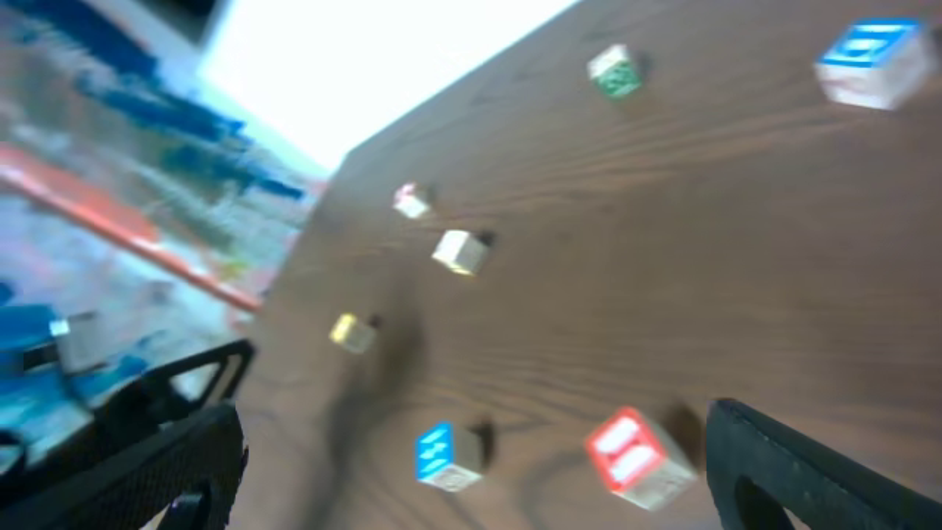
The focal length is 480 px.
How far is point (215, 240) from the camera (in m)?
1.160
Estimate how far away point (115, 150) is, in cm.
102.3
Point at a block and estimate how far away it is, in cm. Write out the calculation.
Location: (875, 66)
Opposite edges: (846, 32), (910, 95)
Span in pixels = sqrt((910 - 846)^2 + (95 - 32)^2) = 90 px
Actual span ≈ 4.5 cm
Distance = focal length * actual span / span in pixels = 480 * 4.5 / 90 = 24.0 cm
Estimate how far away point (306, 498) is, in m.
0.444
